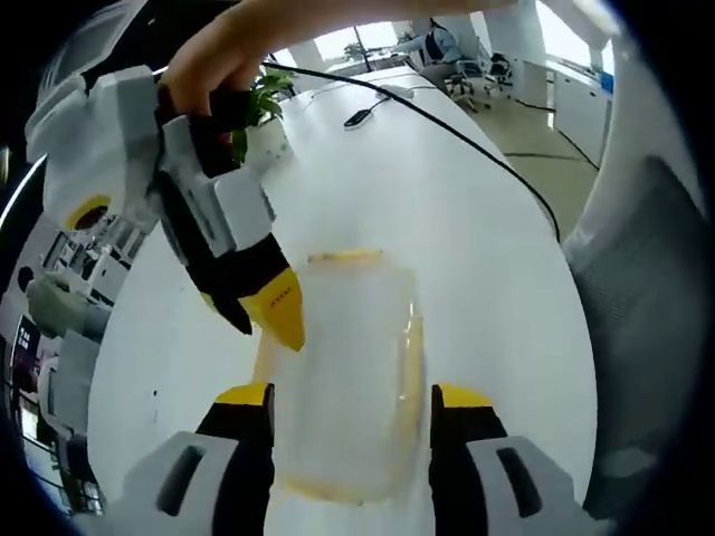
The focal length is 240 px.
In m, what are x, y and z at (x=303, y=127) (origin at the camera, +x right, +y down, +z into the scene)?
(-0.173, -0.512, 0.688)

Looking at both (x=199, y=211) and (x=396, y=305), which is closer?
(x=199, y=211)

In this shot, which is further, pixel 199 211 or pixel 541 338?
pixel 541 338

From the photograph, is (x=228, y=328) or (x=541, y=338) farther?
(x=228, y=328)

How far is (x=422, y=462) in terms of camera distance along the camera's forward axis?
0.144 meters

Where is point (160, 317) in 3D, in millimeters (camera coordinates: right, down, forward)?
(-402, 86, 365)

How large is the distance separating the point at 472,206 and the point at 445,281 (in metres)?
0.124

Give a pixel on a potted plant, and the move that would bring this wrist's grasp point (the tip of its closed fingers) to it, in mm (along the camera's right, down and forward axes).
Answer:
(263, 101), offset (-213, -469, 295)

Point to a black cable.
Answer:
[469, 142]

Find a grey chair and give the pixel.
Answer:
[652, 292]

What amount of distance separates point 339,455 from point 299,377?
89 millimetres

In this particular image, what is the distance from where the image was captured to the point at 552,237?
210 millimetres

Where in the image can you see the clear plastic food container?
[346, 373]

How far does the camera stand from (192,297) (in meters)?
0.354

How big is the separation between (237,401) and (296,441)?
0.510ft

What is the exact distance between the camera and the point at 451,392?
9.5cm

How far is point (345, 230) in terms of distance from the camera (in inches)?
12.46

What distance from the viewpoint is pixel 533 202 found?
0.244 m

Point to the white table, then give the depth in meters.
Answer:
[482, 222], 0.255 meters

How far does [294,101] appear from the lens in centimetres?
117.7

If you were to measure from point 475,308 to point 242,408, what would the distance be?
0.208 m

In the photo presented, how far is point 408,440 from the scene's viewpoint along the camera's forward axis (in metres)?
0.160
